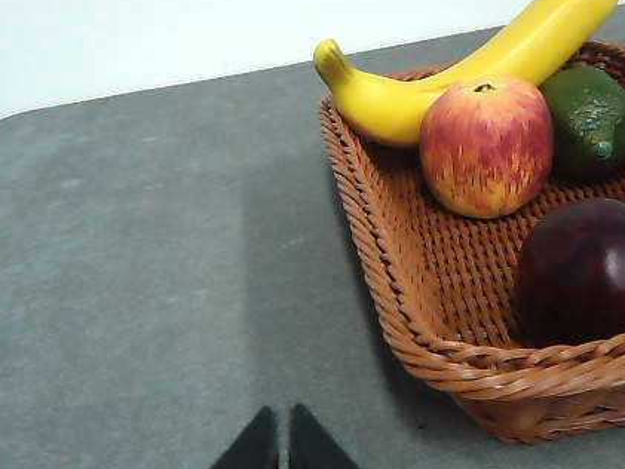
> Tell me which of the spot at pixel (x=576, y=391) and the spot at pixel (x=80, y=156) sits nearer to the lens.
spot at pixel (x=576, y=391)
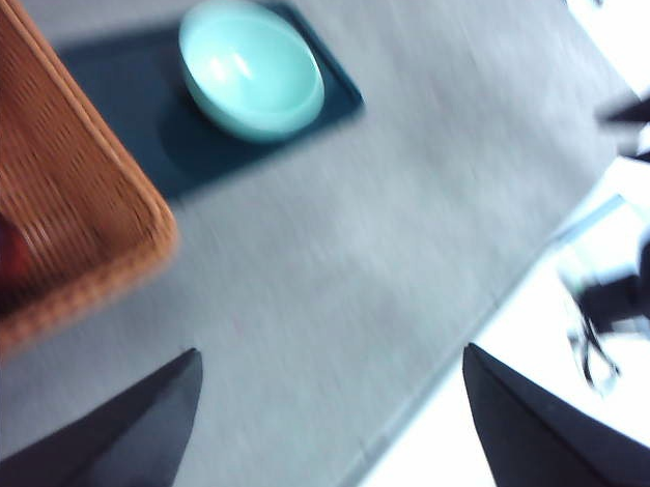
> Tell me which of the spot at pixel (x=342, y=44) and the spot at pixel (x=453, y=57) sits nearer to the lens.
spot at pixel (x=342, y=44)
